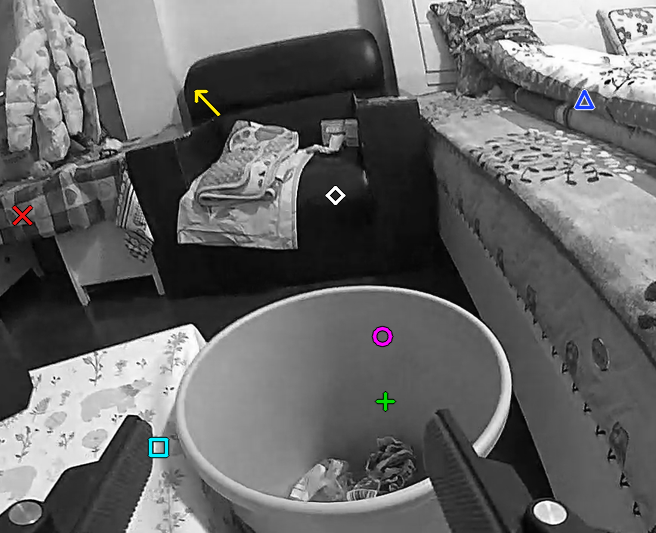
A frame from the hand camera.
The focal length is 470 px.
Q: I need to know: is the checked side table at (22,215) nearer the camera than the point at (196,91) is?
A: Yes
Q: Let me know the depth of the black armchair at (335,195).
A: Approximately 1.36 m.
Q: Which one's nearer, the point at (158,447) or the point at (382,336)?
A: The point at (158,447) is closer.
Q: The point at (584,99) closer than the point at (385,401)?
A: No
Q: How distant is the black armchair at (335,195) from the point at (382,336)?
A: Close to 1.00 m.
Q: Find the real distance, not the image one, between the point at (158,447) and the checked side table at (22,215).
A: Around 1.54 m.
